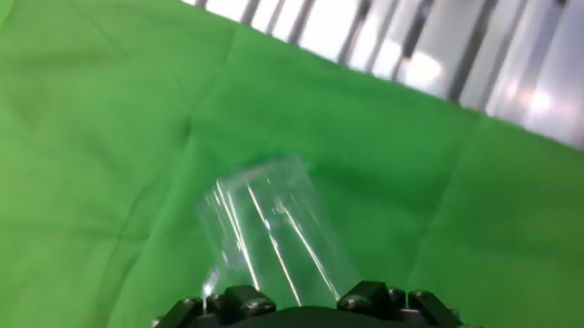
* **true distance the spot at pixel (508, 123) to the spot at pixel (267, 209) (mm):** 165
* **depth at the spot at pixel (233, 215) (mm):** 346
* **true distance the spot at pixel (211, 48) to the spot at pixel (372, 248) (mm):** 184
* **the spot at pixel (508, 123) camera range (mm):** 307
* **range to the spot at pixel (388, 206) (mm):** 324
